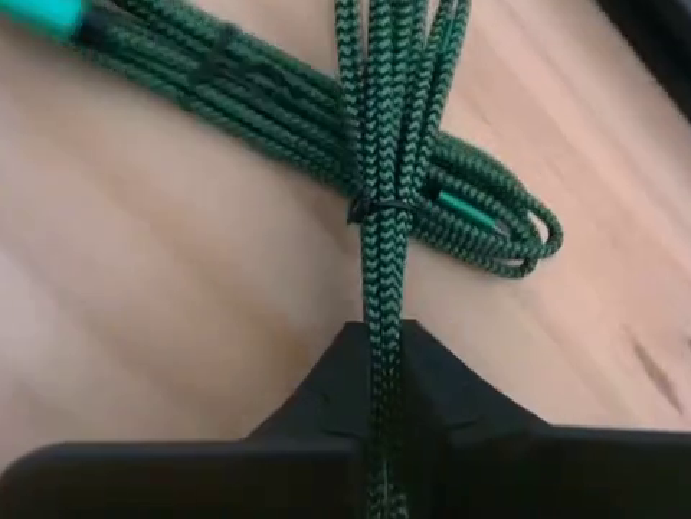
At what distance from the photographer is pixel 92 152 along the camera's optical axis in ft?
0.37

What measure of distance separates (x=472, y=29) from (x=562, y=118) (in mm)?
45

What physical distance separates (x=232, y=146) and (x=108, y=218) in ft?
0.12

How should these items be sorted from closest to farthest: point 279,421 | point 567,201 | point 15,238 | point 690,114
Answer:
point 279,421, point 15,238, point 567,201, point 690,114

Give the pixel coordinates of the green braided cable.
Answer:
[380, 172]

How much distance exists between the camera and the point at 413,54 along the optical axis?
0.12 meters

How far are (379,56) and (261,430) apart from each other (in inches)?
3.60

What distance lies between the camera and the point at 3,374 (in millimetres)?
98

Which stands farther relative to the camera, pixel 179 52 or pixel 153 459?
pixel 179 52

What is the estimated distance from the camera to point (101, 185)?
0.11m

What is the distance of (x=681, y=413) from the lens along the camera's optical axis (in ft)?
0.54

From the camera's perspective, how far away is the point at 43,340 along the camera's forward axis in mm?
102

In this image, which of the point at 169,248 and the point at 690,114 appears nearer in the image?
the point at 169,248

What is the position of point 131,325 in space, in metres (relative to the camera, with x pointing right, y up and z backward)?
(-0.051, -0.016, -0.108)

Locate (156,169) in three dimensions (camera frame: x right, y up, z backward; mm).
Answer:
(-48, 23, -116)

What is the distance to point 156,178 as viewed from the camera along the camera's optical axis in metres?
0.12

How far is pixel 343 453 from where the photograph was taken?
0.113 ft

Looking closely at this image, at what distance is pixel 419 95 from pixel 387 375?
70 mm
